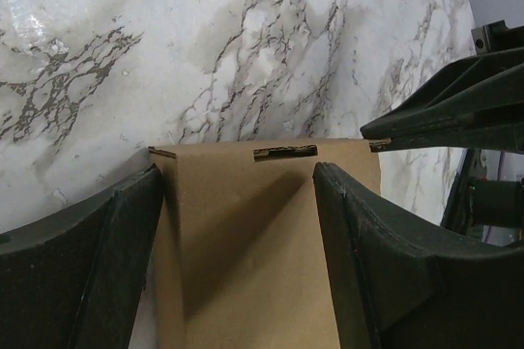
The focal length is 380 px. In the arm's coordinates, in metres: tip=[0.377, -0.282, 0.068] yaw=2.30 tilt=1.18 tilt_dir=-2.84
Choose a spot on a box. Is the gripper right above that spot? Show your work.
Box: pixel (241, 278)
Where the gripper would land: (238, 172)
Error right in the picture ≈ -0.004 m
Error up in the picture ≈ -0.038 m
Picture right, in the arm's axes = (cos(yaw), sin(yaw)) = (cos(2.30), sin(2.30)) = (-0.666, 0.746)
Picture up, in the arm's axes = (-sin(yaw), cos(yaw)) = (-0.746, -0.666)
Move = error right × picture right + error up × picture up = -0.004 × (-0.666, 0.746) + (-0.038) × (-0.746, -0.666) = (0.031, 0.022) m
Target = tip + move = (0.377, -0.282) + (0.031, 0.022) = (0.408, -0.260) m
Distance to move = √(0.031² + 0.022²) = 0.038 m
Lined up (within 0.02 m)? 0.038 ≥ 0.02, so no
